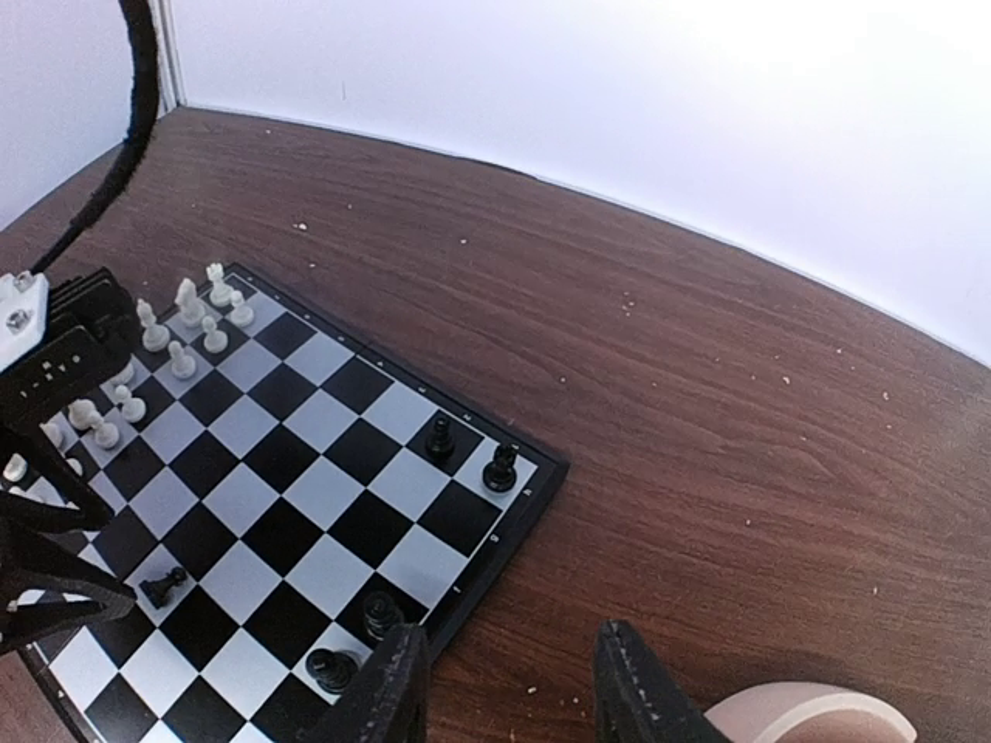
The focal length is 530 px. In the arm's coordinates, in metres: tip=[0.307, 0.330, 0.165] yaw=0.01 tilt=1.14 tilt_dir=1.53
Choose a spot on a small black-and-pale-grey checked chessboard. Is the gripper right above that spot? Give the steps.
Small black-and-pale-grey checked chessboard: pixel (276, 475)
Spot straight below the gripper: (479, 707)
Offset right in the image ≈ -0.108 m
Offset up in the image ≈ 0.106 m
Image right, in the arm's axes = (cos(yaw), sin(yaw)) = (cos(0.01), sin(0.01)) = (1.000, 0.010)
Image up, in the arm's axes = (-sin(yaw), cos(yaw)) = (-0.010, 1.000)
Move = offset right × image right + offset up × image up = -0.108 × (1.000, 0.010) + 0.106 × (-0.010, 1.000) = (-0.109, 0.105) m
Target = tip + move = (0.307, 0.330) + (-0.109, 0.105) = (0.198, 0.435) m
Length of the move = √((-0.109)² + 0.105²) = 0.151 m
Lined up (within 0.02 m)? 0.151 ≥ 0.02, so no
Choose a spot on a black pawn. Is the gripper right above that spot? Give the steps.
Black pawn: pixel (500, 472)
Spot straight below the gripper: (479, 707)
Offset right in the image ≈ 0.009 m
Offset up in the image ≈ 0.113 m
Image right, in the arm's axes = (cos(yaw), sin(yaw)) = (cos(0.01), sin(0.01)) = (1.000, 0.010)
Image up, in the arm's axes = (-sin(yaw), cos(yaw)) = (-0.010, 1.000)
Move = offset right × image right + offset up × image up = 0.009 × (1.000, 0.010) + 0.113 × (-0.010, 1.000) = (0.008, 0.113) m
Target = tip + move = (0.307, 0.330) + (0.008, 0.113) = (0.315, 0.443) m
Length of the move = √(0.008² + 0.113²) = 0.113 m
Lined up (within 0.02 m)? 0.113 ≥ 0.02, so no
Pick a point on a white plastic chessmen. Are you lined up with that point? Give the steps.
White plastic chessmen: pixel (157, 333)
Spot straight below the gripper: (479, 707)
Offset right in the image ≈ -0.214 m
Offset up in the image ≈ 0.189 m
Image right, in the arm's axes = (cos(yaw), sin(yaw)) = (cos(0.01), sin(0.01)) = (1.000, 0.010)
Image up, in the arm's axes = (-sin(yaw), cos(yaw)) = (-0.010, 1.000)
Move = offset right × image right + offset up × image up = -0.214 × (1.000, 0.010) + 0.189 × (-0.010, 1.000) = (-0.216, 0.187) m
Target = tip + move = (0.307, 0.330) + (-0.216, 0.187) = (0.091, 0.517) m
Length of the move = √((-0.216)² + 0.187²) = 0.286 m
Lined up (within 0.02 m)? 0.286 ≥ 0.02, so no
